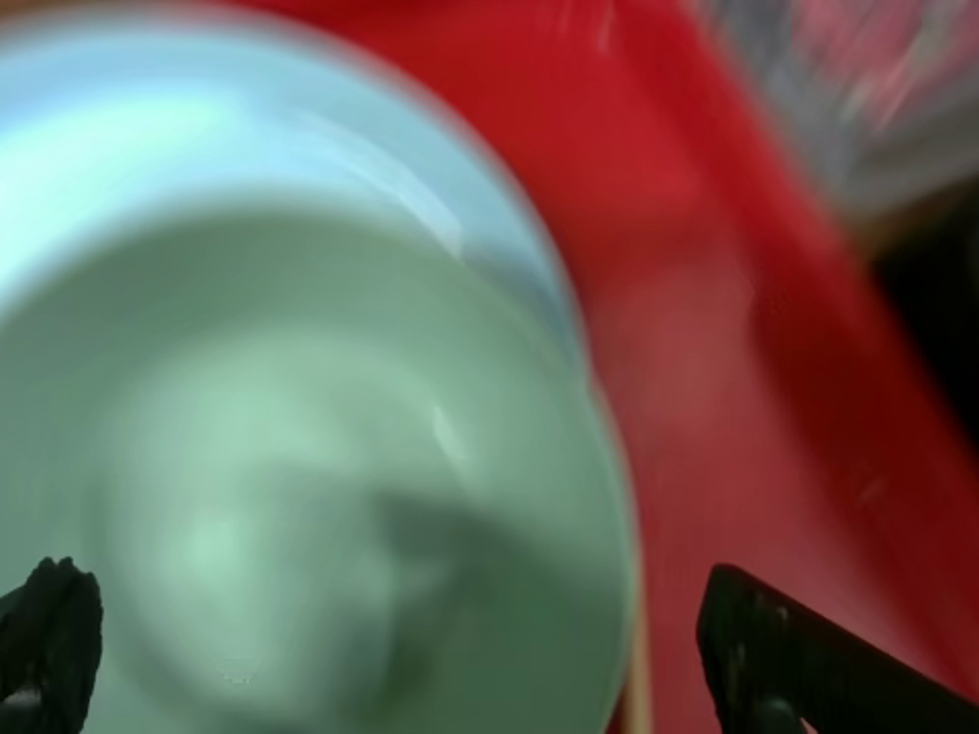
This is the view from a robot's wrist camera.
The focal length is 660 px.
The red serving tray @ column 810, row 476 closer than 8 in to the fingertips? Return a boolean.
=> True
